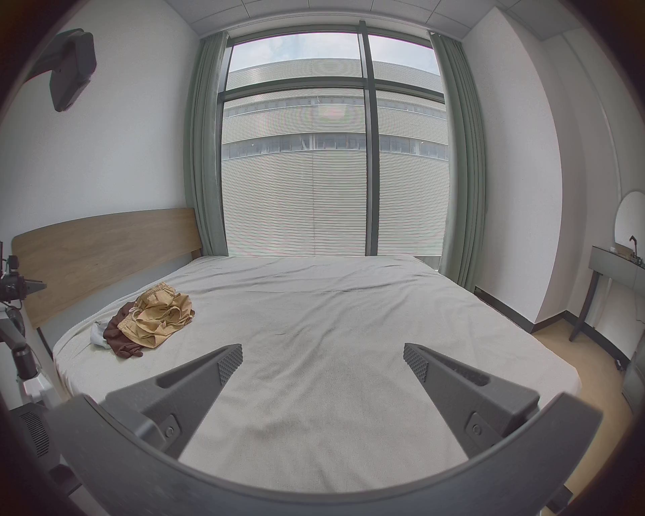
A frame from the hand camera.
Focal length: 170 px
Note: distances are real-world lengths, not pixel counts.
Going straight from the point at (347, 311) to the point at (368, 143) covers 1.427 m.
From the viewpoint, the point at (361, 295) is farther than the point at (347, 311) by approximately 0.135 m.
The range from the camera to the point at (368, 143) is 1.333 m.
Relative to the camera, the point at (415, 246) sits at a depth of 1.501 m.
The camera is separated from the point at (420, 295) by 0.752 m.
